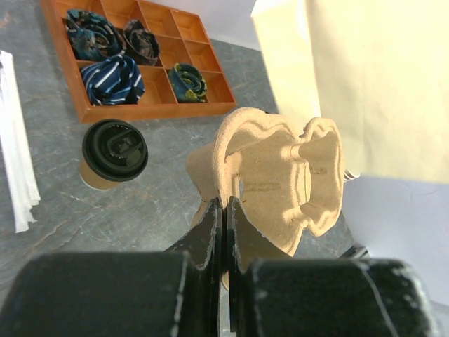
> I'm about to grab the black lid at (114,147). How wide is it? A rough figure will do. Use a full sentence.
The black lid at (114,147) has a width of 3 in.
